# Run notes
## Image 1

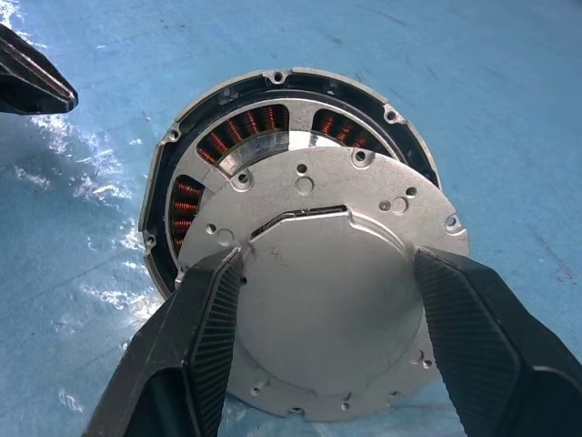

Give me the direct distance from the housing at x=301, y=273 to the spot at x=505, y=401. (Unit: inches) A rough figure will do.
Approx. 2 inches.

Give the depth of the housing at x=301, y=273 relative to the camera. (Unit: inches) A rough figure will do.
Approx. 4 inches.

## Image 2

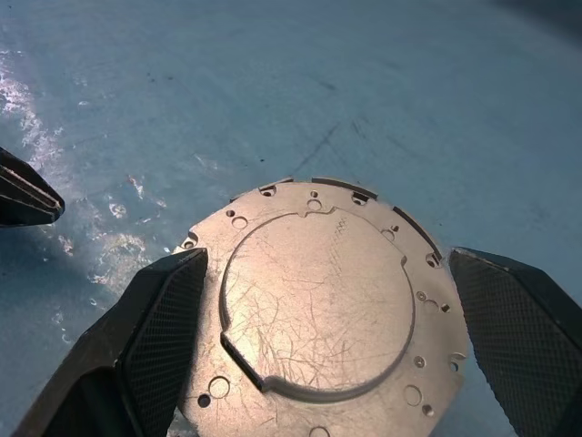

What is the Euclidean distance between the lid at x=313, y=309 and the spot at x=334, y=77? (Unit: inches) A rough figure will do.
Approx. 9 inches.

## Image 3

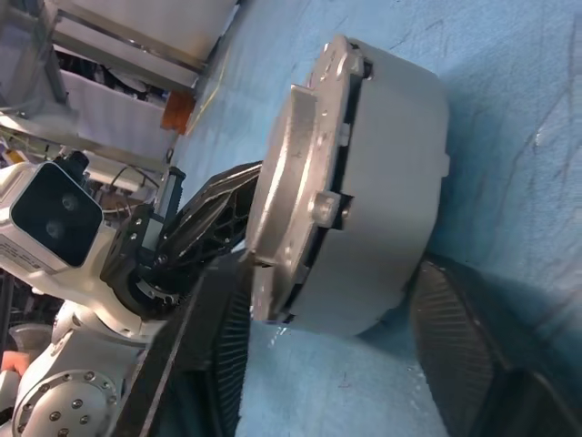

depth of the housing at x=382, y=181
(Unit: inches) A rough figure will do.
Approx. 3 inches.

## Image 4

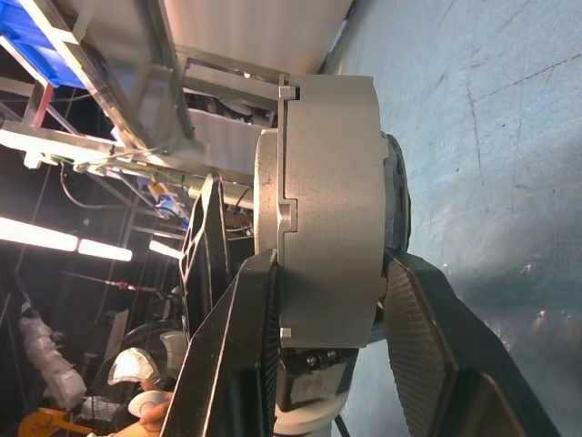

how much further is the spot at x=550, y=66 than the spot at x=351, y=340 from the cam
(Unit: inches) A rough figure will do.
Approx. 3 inches.

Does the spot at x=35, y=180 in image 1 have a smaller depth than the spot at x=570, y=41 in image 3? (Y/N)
N.

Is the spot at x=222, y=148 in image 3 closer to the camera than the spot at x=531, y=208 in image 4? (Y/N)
N.

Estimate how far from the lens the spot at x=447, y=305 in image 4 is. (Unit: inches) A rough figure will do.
Approx. 3 inches.

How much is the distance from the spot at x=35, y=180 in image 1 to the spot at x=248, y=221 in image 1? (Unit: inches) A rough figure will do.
Approx. 5 inches.

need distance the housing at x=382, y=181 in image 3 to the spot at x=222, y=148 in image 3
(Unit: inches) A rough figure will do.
Approx. 17 inches.

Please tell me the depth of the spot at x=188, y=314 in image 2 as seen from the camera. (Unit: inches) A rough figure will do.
Approx. 3 inches.

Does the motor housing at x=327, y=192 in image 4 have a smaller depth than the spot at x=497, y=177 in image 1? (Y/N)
Y.

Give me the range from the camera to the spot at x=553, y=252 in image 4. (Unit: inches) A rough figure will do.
Approx. 6 inches.

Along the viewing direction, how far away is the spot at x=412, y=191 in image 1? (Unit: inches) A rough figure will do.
Approx. 4 inches.

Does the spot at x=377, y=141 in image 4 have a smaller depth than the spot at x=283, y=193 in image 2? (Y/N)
Y.

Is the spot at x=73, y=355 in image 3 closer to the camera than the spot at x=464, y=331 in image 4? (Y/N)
N.

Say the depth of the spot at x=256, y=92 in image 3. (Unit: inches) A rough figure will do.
Approx. 14 inches.

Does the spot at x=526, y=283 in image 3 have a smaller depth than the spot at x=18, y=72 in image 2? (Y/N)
Y.

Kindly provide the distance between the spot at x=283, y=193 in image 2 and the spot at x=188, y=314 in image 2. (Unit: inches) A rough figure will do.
Approx. 2 inches.

